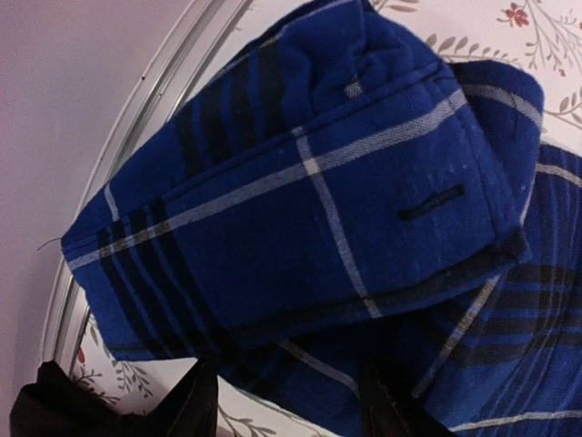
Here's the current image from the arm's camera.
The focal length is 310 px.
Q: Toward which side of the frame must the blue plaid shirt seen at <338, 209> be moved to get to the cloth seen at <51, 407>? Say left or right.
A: left
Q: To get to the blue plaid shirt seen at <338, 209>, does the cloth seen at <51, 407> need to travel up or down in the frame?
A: up
